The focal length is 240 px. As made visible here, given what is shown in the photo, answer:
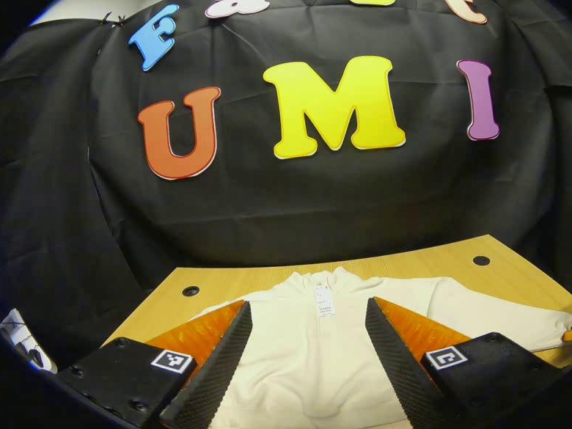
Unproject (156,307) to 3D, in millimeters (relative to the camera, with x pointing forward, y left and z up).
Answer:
(507, 348, -279)

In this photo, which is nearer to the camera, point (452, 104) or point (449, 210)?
point (452, 104)

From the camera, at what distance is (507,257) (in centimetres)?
42.2

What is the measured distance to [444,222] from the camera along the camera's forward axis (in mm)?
589

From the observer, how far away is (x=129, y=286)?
2.397 ft

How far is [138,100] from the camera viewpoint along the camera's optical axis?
60.5 centimetres

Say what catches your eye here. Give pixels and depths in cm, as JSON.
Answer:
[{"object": "cream garment", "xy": [313, 354], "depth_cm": 32.2}]

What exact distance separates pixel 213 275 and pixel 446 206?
733mm

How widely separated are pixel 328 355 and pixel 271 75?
2.327 feet

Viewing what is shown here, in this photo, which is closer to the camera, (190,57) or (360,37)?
(360,37)

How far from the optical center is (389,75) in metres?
0.462

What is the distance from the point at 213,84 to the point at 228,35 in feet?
0.661

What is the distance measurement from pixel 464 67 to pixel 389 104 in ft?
1.003

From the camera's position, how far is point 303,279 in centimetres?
57.9

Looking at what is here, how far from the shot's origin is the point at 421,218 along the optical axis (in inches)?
23.25

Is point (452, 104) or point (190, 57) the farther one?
point (190, 57)

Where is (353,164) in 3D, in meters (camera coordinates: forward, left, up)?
(0.563, -0.169, 0.144)

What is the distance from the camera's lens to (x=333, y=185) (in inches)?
23.24
